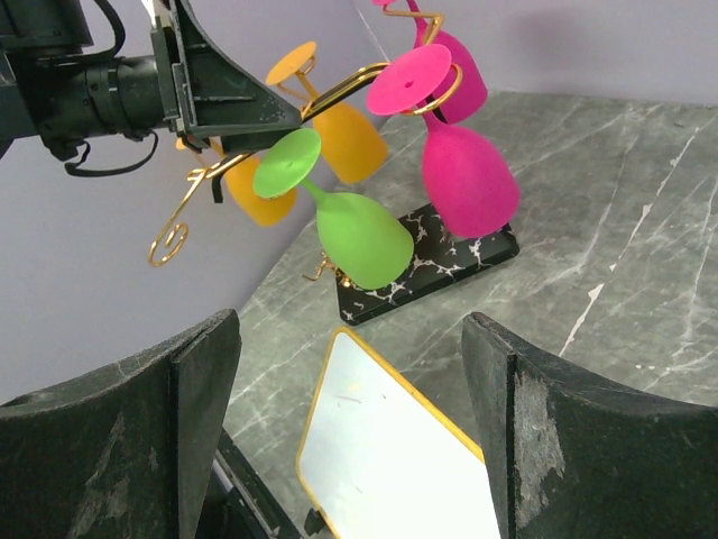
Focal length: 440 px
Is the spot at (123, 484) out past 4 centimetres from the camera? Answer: Yep
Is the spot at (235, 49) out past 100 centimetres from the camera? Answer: Nope
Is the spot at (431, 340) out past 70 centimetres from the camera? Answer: Nope
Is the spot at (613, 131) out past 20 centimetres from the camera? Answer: Yep
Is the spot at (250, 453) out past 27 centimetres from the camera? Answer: Yep
